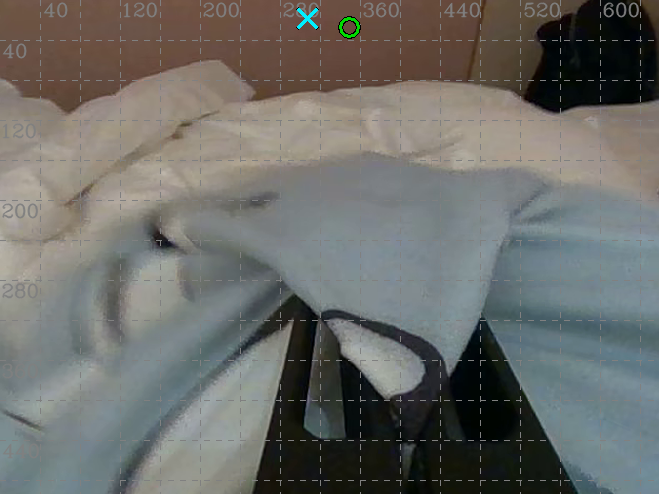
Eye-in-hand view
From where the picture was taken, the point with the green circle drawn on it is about 2.15m away.
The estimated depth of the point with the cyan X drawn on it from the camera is 2.12m.
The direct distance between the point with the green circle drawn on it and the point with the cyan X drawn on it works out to 0.13m.
